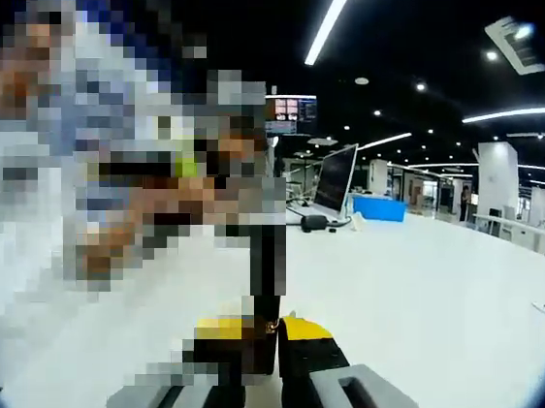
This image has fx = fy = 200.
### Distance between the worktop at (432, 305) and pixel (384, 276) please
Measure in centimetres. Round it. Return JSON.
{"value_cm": 10}

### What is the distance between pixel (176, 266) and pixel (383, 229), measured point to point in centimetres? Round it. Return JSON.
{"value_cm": 63}

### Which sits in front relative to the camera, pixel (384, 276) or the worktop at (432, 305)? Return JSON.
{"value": "worktop at (432, 305)"}

